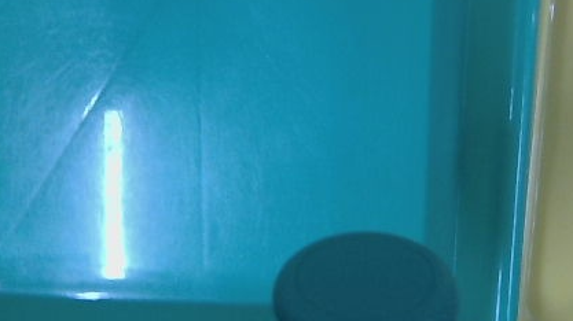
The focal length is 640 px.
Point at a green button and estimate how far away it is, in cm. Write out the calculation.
Position in the image: (363, 298)
Edge pixels: (274, 299), (456, 299)
Size in the image = 456 - 274 = 182 px
Actual size ≈ 3.8 cm
Distance from the camera = focal length × actual size / size in the image = 640 × 3.8 / 182 = 13.4 cm
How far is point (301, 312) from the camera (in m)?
0.13
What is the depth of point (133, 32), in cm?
25.4
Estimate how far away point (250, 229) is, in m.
0.27
